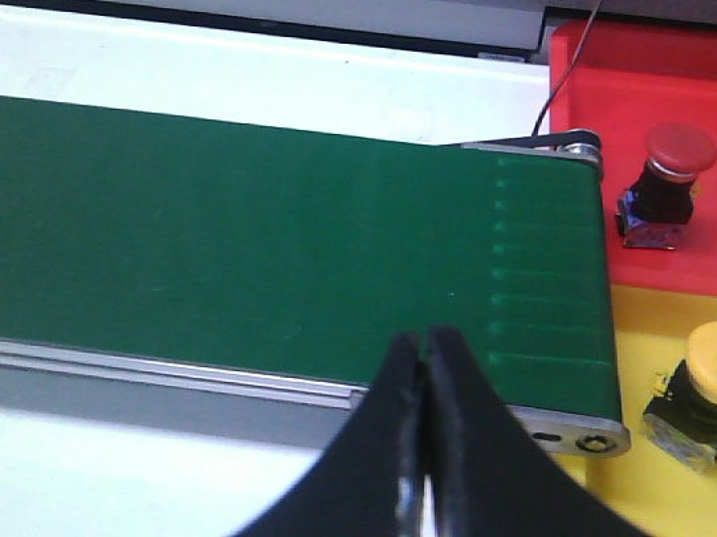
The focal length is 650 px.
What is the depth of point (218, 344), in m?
0.277
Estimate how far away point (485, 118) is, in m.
0.490
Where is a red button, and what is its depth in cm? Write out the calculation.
Pixel: (681, 149)
Opposite edges: (647, 147), (715, 147)
Size in pixels = 715 − 647 = 68 px
Physical size ≈ 3.6 cm
Distance from the camera = focal length × physical size ÷ size in pixels = 650 × 3.6 ÷ 68 = 34.4 cm
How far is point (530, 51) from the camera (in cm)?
54.3
